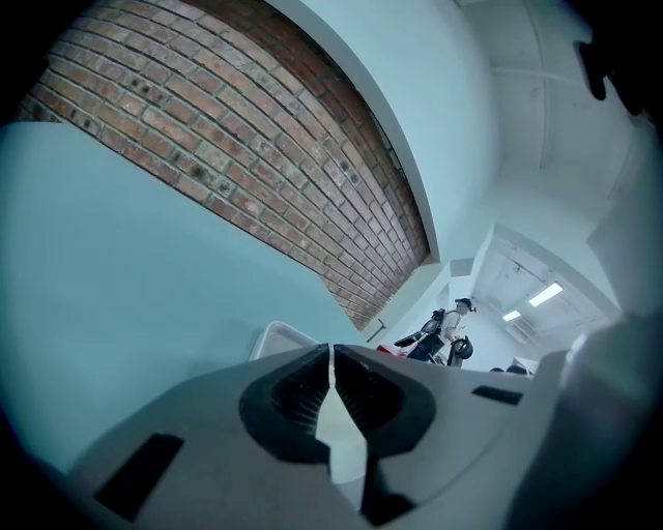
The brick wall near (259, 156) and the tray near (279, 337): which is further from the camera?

brick wall

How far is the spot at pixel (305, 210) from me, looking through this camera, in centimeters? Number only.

61.6

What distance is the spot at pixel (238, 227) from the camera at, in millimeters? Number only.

522

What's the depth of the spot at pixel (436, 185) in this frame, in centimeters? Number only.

72.3

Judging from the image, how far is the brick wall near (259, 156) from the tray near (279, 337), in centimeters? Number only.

54.9

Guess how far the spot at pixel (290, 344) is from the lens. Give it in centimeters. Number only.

22.7

